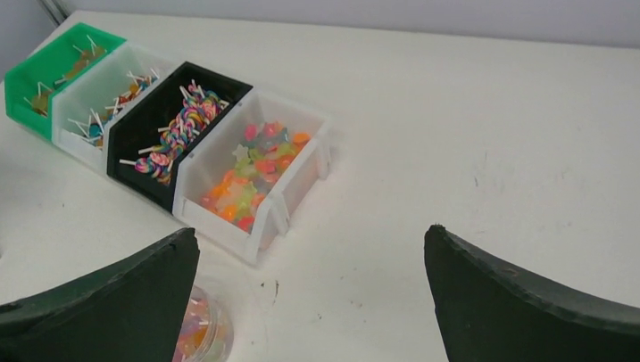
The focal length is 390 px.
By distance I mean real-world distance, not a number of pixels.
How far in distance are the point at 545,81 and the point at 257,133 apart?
0.416m

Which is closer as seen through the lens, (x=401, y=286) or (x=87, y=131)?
(x=401, y=286)

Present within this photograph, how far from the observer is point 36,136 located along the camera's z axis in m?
0.591

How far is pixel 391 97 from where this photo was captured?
1.851 feet

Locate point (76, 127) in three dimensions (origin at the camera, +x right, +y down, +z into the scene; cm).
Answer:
(-35.1, -7.8, 54.5)

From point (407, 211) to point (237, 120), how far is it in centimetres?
23.1

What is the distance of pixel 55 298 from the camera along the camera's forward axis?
8.0 centimetres

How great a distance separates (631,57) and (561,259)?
369 mm

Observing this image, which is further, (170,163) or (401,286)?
(170,163)

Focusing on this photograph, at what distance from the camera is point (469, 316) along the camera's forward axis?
0.348 feet

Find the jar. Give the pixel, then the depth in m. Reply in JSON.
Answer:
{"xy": [212, 341], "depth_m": 0.338}

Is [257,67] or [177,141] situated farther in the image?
[257,67]

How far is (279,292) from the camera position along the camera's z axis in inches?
16.08

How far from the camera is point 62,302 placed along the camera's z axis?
0.075 meters

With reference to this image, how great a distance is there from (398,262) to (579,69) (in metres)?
0.411

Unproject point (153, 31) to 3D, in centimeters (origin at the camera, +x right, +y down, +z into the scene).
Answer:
(-31.8, -28.4, 72.8)

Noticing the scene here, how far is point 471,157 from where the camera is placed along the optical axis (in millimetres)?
492

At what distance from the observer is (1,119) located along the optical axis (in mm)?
623
